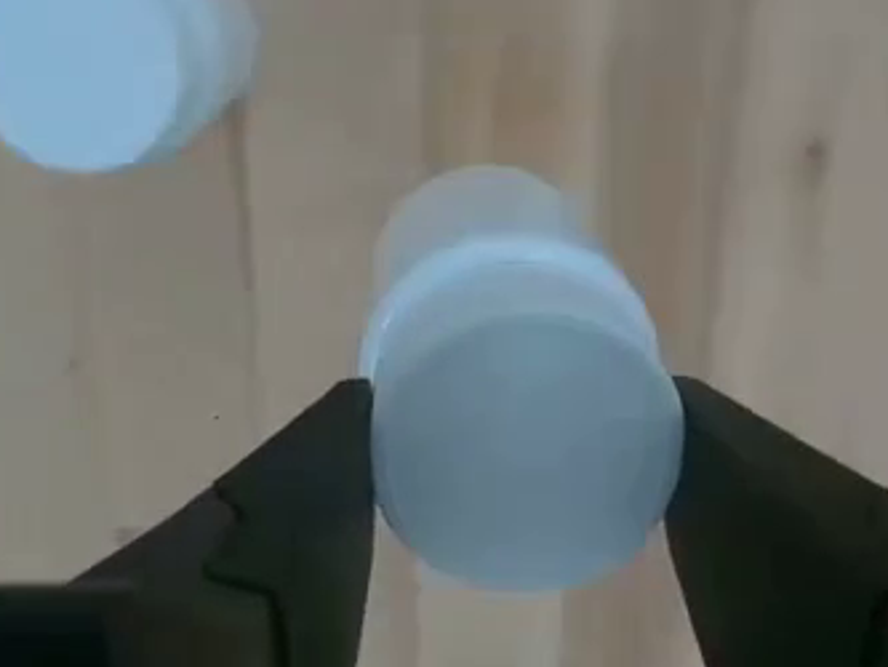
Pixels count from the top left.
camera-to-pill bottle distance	95mm
